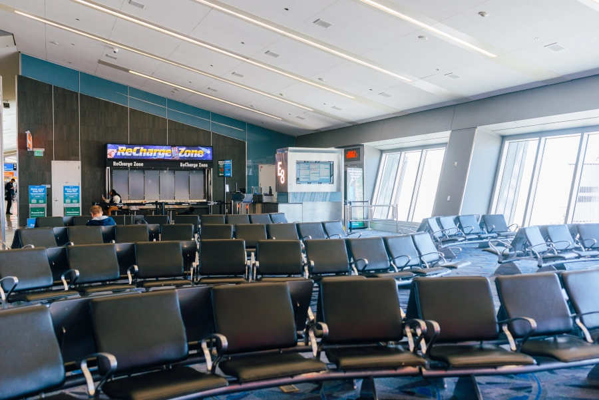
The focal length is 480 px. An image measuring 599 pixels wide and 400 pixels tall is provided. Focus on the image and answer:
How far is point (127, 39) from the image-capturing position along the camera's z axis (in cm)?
1228

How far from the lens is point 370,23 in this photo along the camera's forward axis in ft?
27.8

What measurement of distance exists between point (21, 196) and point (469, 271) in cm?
1502

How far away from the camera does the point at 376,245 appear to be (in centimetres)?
573

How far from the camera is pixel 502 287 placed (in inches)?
128

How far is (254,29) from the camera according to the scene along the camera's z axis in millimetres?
9781

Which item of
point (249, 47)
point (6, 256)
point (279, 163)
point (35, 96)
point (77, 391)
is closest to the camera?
point (77, 391)

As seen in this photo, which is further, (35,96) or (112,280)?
(35,96)

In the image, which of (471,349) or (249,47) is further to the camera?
(249,47)

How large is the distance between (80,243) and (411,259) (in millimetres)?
4471

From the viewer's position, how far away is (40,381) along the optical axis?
2.36 meters

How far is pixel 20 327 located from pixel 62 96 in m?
16.8

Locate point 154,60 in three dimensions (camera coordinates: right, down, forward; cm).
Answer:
(-414, -398, 1374)

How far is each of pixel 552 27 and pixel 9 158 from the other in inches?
1145

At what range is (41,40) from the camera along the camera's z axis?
46.0 ft

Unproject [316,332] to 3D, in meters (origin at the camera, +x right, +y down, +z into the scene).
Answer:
(0.11, 0.84, 3.06)

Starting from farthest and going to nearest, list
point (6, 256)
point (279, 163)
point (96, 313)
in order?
point (279, 163), point (6, 256), point (96, 313)

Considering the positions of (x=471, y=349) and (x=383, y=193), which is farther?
(x=383, y=193)

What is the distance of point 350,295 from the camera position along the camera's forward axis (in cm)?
319

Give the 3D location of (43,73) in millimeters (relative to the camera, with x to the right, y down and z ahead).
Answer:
(-8930, -4413, 16750)

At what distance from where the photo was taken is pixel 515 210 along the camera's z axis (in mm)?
12891

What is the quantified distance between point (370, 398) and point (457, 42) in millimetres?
7588

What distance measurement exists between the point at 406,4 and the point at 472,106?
5729 millimetres
